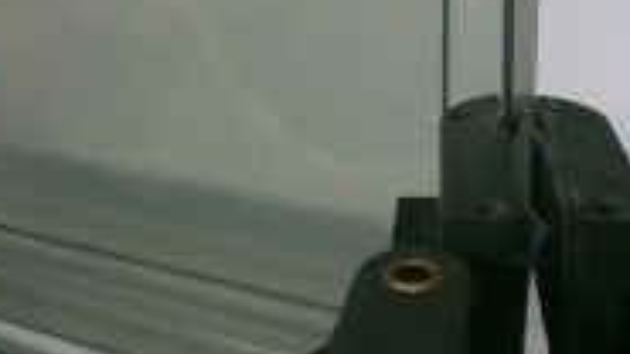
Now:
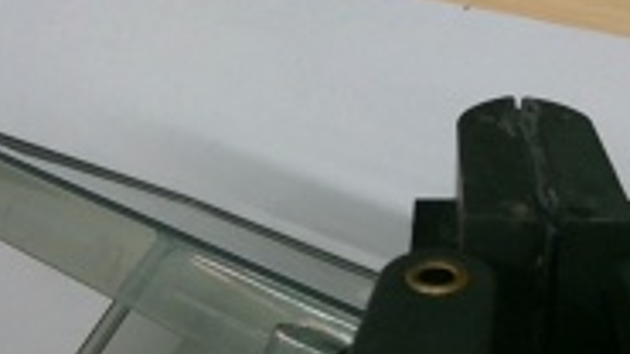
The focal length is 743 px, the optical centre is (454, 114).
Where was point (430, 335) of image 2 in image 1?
on the gripper
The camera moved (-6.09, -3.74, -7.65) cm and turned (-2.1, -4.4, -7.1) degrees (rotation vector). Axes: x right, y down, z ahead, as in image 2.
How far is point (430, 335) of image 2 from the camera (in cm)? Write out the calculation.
Match in image 1: it moves with the camera, so can't triangulate
Depth ≈ 6.0 cm
